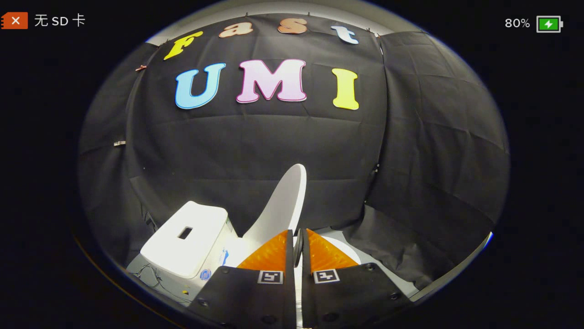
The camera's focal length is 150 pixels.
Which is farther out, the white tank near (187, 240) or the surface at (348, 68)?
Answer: the surface at (348, 68)
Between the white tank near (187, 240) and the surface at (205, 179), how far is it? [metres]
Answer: about 0.582 m
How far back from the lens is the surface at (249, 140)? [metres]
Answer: about 0.754 m
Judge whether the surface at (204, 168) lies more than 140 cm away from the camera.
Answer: no
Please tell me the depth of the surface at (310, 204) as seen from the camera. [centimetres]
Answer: about 95.9 cm
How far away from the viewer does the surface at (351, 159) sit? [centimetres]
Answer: about 87.4 cm
